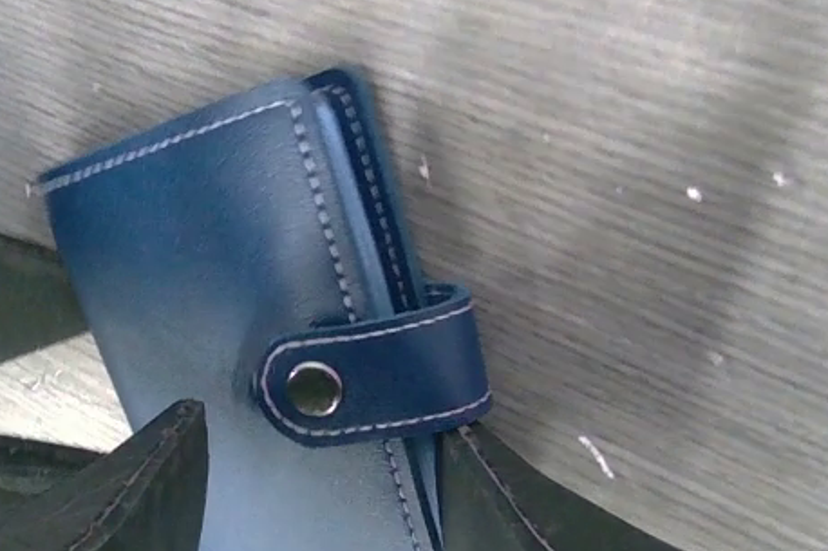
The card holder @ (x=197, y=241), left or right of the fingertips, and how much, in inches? 0.9 left
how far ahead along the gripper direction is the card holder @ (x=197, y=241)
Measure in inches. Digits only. 1.0
